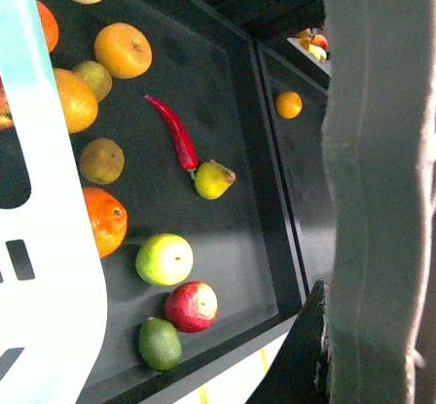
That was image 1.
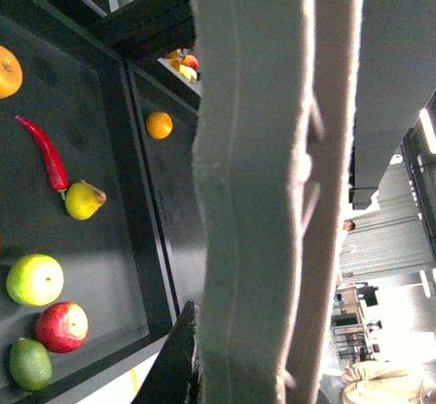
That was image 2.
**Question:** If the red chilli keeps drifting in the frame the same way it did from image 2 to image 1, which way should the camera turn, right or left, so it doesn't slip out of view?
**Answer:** right

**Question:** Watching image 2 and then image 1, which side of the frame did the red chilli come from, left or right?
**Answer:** left

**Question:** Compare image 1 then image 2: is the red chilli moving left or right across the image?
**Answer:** left

